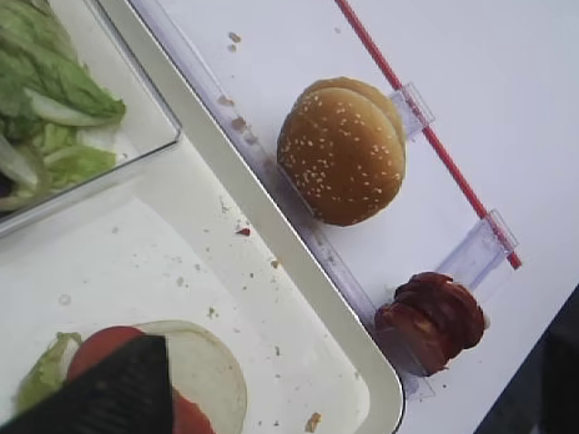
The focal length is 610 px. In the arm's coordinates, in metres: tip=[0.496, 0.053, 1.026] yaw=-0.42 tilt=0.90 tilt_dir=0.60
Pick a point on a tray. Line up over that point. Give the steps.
Tray: at (150, 250)
Going straight down, the gripper lands at: (88, 433)
Error right in the picture ≈ 0.019 m
Error up in the picture ≈ 0.099 m
Picture right, in the arm's axes = (cos(yaw), sin(yaw)) = (cos(-0.42), sin(-0.42)) = (0.913, -0.408)
Picture up, in the arm's axes = (-sin(yaw), cos(yaw)) = (0.408, 0.913)
Move = error right × picture right + error up × picture up = 0.019 × (0.913, -0.408) + 0.099 × (0.408, 0.913) = (0.058, 0.083) m
Goal = tip + move = (0.496, 0.053) + (0.058, 0.083) = (0.554, 0.136) m
Distance to move = √(0.058² + 0.083²) = 0.101 m
Lined up before the move (within 0.02 m)? 0.101 ≥ 0.02, so no
